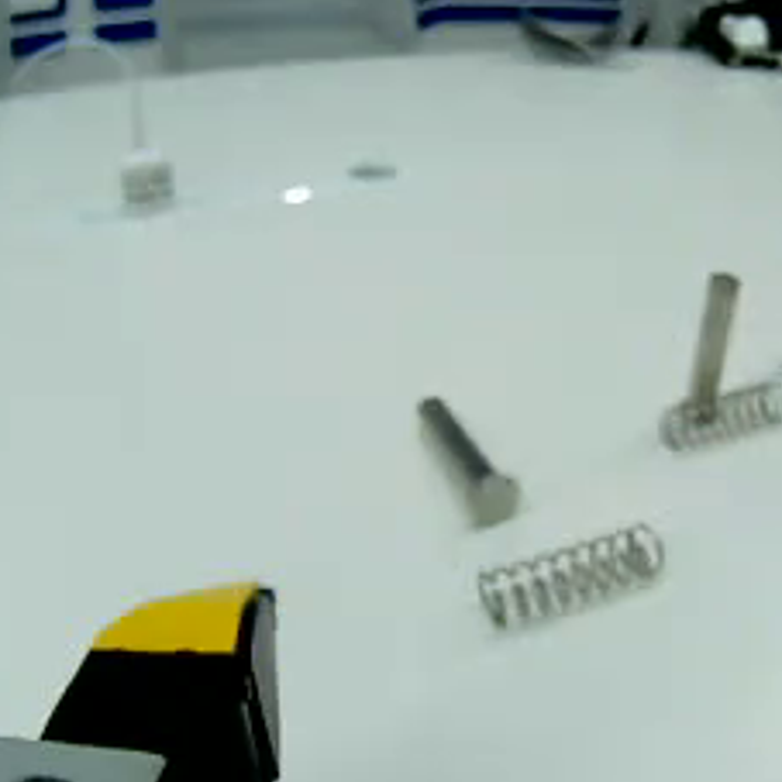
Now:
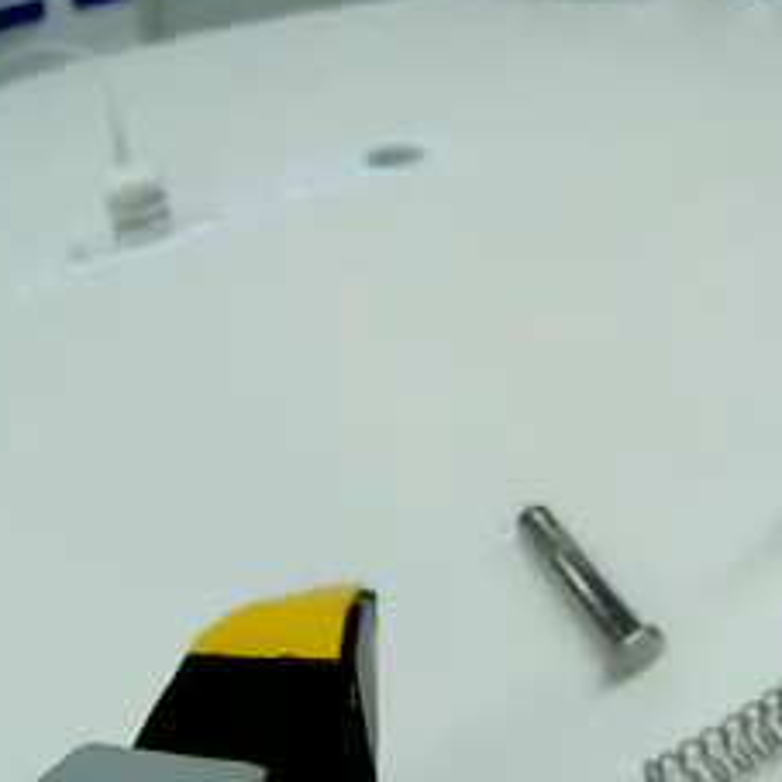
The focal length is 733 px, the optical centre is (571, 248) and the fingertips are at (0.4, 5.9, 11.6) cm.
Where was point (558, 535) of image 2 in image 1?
[447, 413]
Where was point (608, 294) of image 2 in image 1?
[534, 277]
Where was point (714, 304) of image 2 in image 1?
[625, 290]
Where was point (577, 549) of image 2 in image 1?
[459, 423]
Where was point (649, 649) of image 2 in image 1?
[506, 501]
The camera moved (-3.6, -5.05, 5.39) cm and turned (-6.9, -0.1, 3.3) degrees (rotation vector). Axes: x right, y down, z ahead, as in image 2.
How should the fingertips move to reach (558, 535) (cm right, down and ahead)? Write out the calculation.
Match in image 1: (447, 413)
Lens distortion: large, but it has little effect on this depth
With the camera's turn undone = (447, 413) rotated by (6.9, 0.1, -3.3) degrees = (458, 329)
Parallax in y = 329 - 535 = -206 px
Pixels from centre = 329 - 248 = 81 px
Depth = (focal length · move down - pixels from centre · move ahead) / parallax = (733 · (-5.05) - 81 · 5.39) / (-206) = (-3701.65 - 436.59) / (-206) = -4138.24 / (-206) = 20.1 cm
Right of the camera ≈ -0.4 cm
Down from the camera ≈ 8.3 cm
From the fingertips = (right, down, depth) - fingertips = (-0.4, 8.3, 20.1) - (0.4, 5.9, 11.6) = (-0.8, 2.4, 8.5) cm
Would closing now pinch that exact spot? no
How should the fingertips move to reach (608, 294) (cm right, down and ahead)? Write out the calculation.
Match in image 1: (534, 277)
Lens distortion: small
With the camera's turn undone = (534, 277) rotated by (6.9, 0.1, -3.3) degrees = (534, 191)
Parallax in y = 191 - 294 = -103 px
Pixels from centre = 191 - 248 = -57 px
Depth = (focal length · move down - pixels from centre · move ahead) / parallax = (733 · (-5.05) - (-57) · 5.39) / (-103) = (-3701.65 - (-307.23)) / (-103) = -3394.42 / (-103) = 33.0 cm
Right of the camera = (x - centre x) · depth / focal length = (608 - 571) · 33.0 / 733 = 1.7 cm
Down from the camera = (y - centre y) · depth / focal length = (294 - 248) · 33.0 / 733 = 2.1 cm
From the fingertips = (right, down, depth) - fingertips = (1.7, 2.1, 33.0) - (0.4, 5.9, 11.6) = (1.3, -3.8, 21.4) cm
Would closing now pinch that exact spot? no
